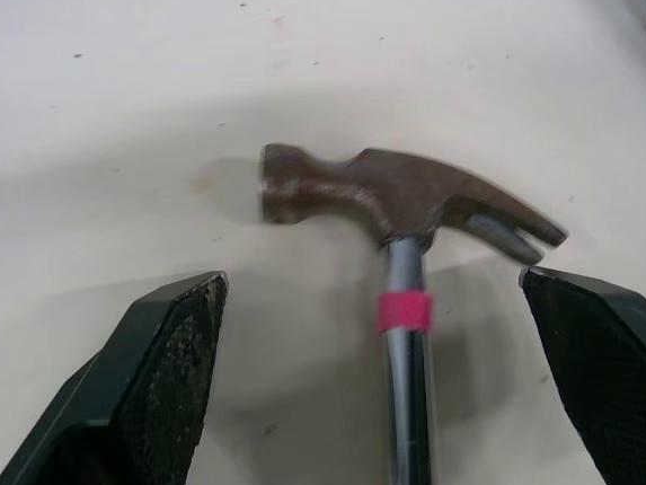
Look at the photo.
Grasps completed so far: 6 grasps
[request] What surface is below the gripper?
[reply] It is a whitish surface with small dark specks and smudges.
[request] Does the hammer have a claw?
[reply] Yes, its head has a split claw on one side.
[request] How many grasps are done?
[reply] 6 grasps
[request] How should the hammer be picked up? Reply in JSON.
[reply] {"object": "hammer", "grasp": "close the jaws around the handle", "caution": "the head is heavy and may tip or swing"}
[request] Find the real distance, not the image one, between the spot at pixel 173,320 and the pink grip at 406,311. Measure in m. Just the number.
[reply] 0.046
